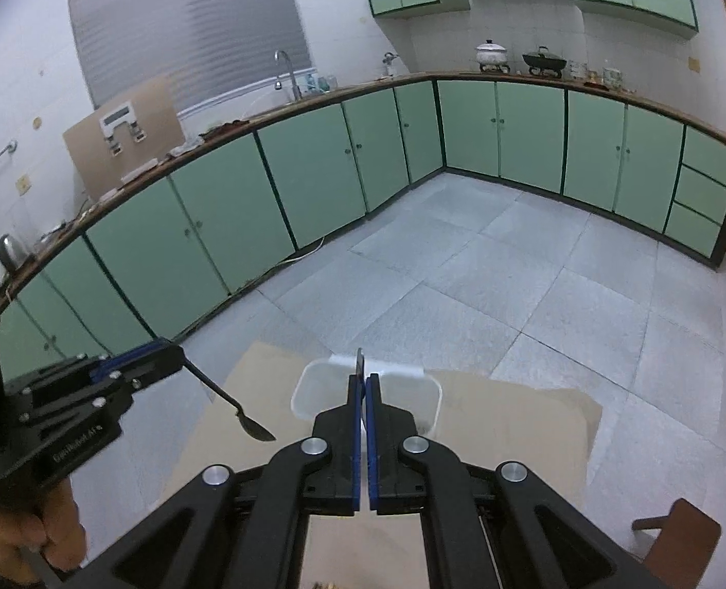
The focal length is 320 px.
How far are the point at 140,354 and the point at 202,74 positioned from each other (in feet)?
6.39

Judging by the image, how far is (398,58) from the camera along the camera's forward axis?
2095mm

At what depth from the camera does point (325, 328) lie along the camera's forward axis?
4.259 ft

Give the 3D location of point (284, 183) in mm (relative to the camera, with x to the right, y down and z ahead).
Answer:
(-384, -548, 1464)

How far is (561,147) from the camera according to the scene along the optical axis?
1478 mm

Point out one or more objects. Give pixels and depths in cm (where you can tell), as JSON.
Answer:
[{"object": "thin metal spoon", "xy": [359, 364]}, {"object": "beige table", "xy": [506, 425], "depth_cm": 36.4}, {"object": "white two-compartment holder", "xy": [311, 389], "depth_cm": 33.9}]

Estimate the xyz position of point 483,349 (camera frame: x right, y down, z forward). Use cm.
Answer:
(43.2, 19.6, 106.2)

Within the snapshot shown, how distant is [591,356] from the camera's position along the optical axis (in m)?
0.91

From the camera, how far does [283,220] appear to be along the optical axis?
5.087 ft

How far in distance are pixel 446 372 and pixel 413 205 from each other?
1.67 meters

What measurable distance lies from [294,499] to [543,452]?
39.2 cm

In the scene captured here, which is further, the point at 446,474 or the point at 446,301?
the point at 446,301

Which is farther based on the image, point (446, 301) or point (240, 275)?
point (240, 275)

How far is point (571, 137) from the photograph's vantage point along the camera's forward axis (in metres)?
1.38

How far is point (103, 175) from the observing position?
990mm

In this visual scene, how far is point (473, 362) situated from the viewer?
103.6 cm

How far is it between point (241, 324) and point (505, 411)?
129.2cm

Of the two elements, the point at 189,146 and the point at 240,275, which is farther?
the point at 240,275
